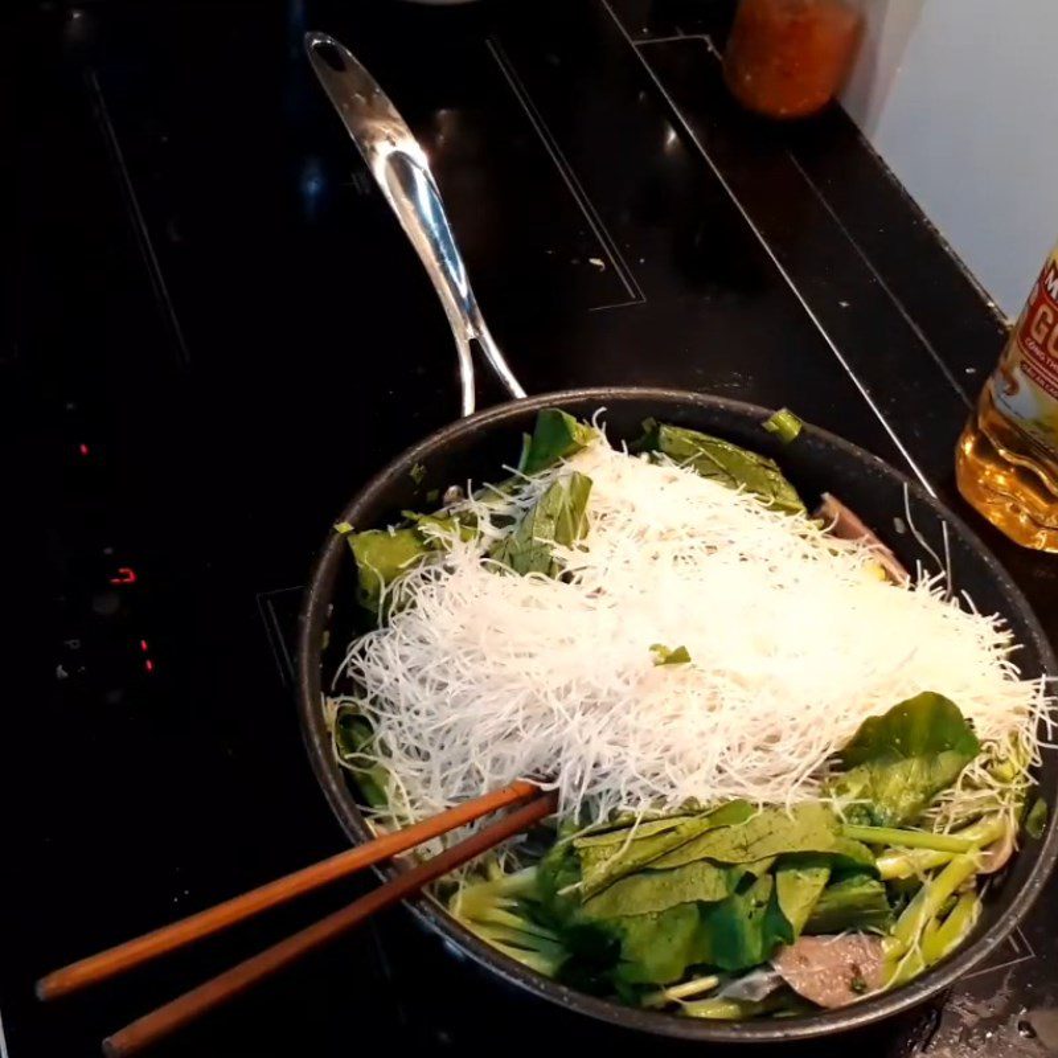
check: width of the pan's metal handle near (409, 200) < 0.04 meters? yes
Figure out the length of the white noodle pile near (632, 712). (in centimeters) 22.2 centimeters
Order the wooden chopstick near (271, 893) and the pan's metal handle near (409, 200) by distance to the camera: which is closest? the wooden chopstick
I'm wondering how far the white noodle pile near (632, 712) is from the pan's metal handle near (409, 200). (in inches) 12.2 inches
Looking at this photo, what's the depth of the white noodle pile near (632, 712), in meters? 0.650 meters
